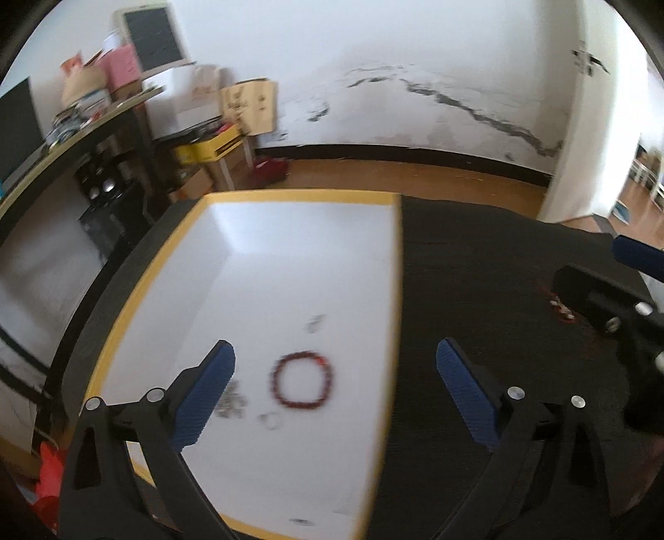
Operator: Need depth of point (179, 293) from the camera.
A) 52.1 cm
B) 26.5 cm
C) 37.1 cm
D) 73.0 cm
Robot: B
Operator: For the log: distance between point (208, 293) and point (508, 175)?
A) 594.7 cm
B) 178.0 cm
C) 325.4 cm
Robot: B
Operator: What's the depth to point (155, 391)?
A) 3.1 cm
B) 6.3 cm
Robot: B
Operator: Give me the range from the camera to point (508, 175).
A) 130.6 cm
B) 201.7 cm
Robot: A
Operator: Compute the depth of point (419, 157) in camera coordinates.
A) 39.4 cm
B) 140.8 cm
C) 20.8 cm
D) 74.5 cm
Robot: B
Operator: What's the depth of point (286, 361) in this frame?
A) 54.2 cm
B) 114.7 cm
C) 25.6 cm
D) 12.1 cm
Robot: C
